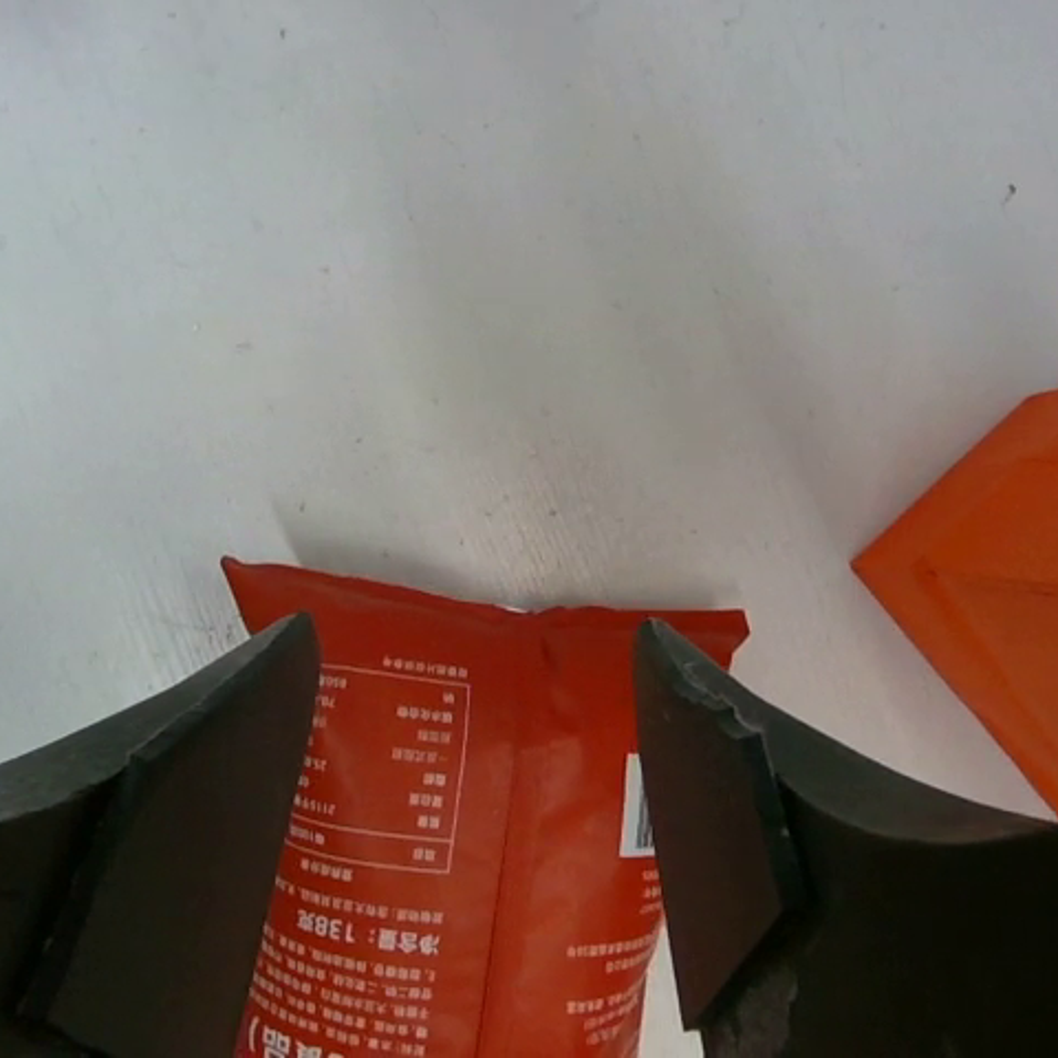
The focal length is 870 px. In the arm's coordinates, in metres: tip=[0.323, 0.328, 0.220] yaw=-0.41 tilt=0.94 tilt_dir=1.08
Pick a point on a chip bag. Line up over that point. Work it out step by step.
Chip bag: pixel (468, 902)
Going straight down, the gripper lands at: (445, 609)
Offset right in the image ~ 0.006 m
Offset up in the image ~ -0.087 m
Image right, in the arm's axes = (cos(yaw), sin(yaw)) = (cos(-0.41), sin(-0.41)) = (0.917, -0.399)
Image up, in the arm's axes = (-sin(yaw), cos(yaw)) = (0.399, 0.917)
Move = offset right * image right + offset up * image up = 0.006 * (0.917, -0.399) + (-0.087) * (0.399, 0.917) = (-0.029, -0.082) m
Target = tip + move = (0.323, 0.328) + (-0.029, -0.082) = (0.294, 0.246) m
Length of the move = sqrt((-0.029)**2 + (-0.082)**2) = 0.087 m
Lined up already (within 0.02 m)? 0.087 >= 0.02, so no
